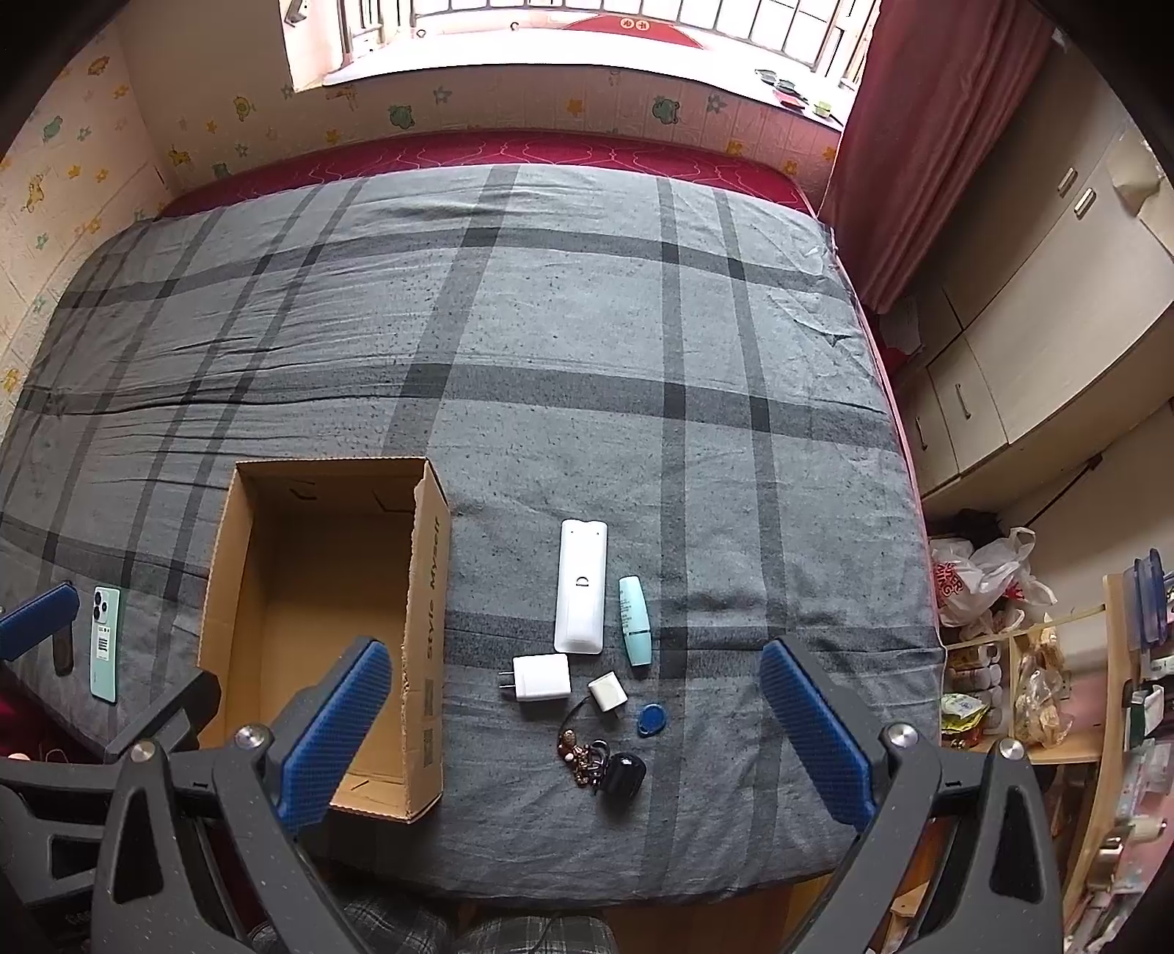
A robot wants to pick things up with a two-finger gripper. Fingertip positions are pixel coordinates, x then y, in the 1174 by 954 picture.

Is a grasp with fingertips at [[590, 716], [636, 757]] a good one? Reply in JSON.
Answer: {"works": false, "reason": "misses"}

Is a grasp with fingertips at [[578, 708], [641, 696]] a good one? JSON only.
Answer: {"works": true}

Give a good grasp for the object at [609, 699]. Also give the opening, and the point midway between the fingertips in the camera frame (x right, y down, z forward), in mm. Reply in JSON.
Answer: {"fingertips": [[585, 704], [627, 681]], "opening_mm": 46, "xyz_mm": [25, 171, 399]}

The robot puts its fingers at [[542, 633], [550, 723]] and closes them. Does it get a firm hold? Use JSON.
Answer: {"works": true}

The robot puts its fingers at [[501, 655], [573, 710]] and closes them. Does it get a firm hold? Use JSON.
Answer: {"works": true}

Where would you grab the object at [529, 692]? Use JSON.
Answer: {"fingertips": [[505, 680], [578, 674]]}

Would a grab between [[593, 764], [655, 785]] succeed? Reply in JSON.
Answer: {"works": true}

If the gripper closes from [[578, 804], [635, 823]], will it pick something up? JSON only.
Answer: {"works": false, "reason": "misses"}

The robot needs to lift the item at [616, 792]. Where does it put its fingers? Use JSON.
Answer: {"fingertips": [[594, 766], [652, 784]]}

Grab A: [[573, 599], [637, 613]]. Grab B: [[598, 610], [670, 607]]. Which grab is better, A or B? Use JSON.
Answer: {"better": "B", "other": "finger_hits_object"}

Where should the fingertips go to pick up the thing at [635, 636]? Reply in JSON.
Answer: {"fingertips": [[611, 622], [660, 619]]}

